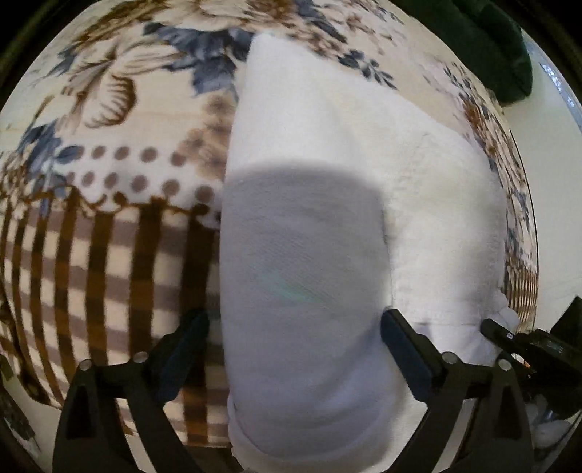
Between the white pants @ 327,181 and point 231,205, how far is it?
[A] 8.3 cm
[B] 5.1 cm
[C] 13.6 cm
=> B
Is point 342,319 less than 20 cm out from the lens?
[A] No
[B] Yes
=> B
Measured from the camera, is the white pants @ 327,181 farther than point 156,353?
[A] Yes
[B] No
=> A
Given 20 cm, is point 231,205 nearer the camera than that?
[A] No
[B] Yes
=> B
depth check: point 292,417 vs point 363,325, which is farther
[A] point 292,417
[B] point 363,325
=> B
